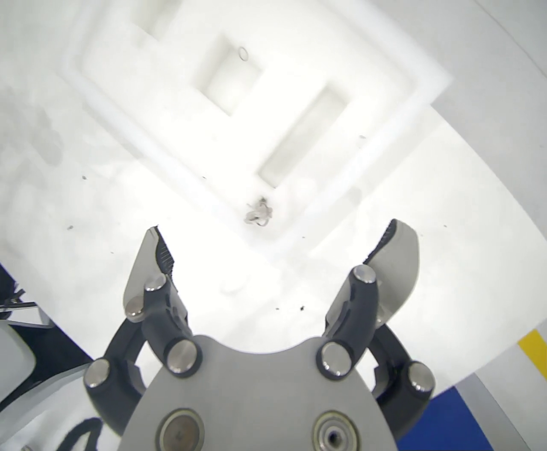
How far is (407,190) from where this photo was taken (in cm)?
19.2

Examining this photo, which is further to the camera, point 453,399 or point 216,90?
point 453,399

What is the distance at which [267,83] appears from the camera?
0.168 meters

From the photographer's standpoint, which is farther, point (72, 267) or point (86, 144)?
point (72, 267)

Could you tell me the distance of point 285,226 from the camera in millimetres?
189

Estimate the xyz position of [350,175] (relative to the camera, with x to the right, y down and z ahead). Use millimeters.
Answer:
(71, -35, 169)

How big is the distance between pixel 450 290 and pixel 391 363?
19.9 cm

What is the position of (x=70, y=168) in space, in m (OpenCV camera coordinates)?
(-0.264, -0.066, 0.262)

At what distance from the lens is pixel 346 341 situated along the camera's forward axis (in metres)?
0.063

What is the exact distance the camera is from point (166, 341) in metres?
0.064

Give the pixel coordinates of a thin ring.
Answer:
(243, 53)

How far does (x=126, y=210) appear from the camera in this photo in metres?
0.260

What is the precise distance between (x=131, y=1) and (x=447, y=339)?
19.06 inches

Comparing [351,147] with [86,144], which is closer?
[351,147]

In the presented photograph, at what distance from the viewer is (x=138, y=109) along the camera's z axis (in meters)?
0.190

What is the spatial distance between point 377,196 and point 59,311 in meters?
0.532

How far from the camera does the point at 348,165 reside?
0.168 m

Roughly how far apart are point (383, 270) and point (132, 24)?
0.927 feet
